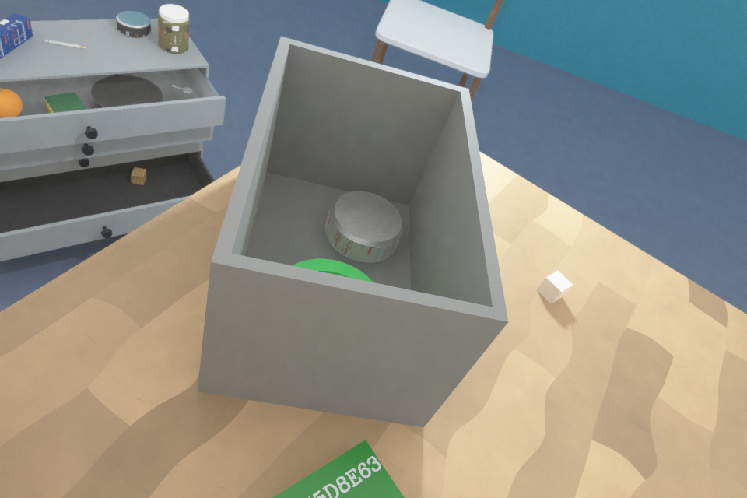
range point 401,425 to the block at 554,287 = 26.0 cm
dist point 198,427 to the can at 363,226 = 25.9 cm
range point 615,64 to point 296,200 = 320.4 cm
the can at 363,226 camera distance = 59.0 cm
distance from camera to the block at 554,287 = 63.6 cm
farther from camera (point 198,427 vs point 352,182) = point 352,182
